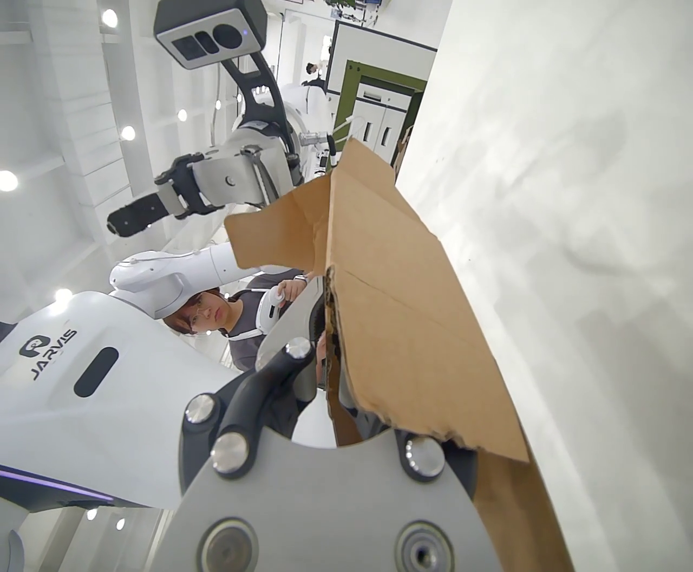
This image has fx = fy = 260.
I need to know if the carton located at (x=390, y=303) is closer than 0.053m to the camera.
No
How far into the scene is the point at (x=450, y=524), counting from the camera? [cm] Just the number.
4.5
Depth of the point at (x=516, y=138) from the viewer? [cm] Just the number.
25.3
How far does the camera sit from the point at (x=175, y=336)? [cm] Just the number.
44.1
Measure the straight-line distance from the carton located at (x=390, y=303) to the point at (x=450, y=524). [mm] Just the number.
55
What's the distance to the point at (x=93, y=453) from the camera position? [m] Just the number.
0.277
